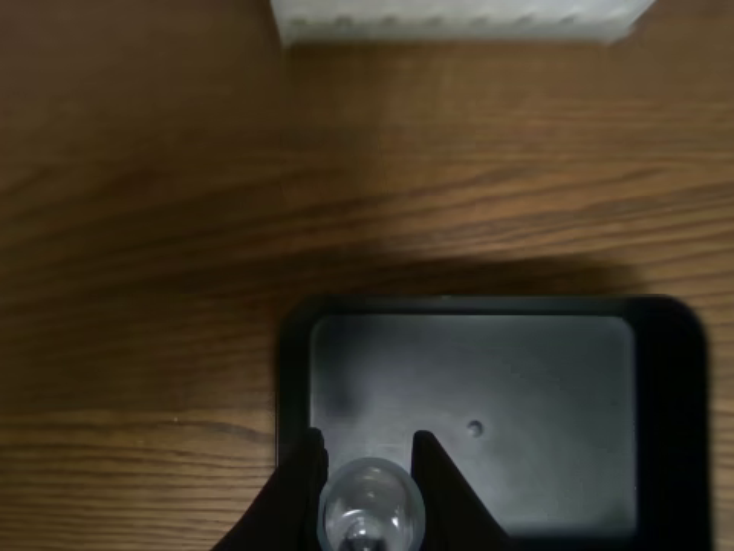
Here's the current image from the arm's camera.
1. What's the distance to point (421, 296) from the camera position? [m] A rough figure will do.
Around 0.24m.
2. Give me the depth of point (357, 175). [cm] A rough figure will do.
Around 25cm.
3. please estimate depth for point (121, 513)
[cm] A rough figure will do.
Around 24cm.
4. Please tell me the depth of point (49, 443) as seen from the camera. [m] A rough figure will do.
Around 0.24m.
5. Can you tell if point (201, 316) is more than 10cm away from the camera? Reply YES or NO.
YES.
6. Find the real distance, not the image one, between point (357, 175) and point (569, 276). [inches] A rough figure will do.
Around 5in.
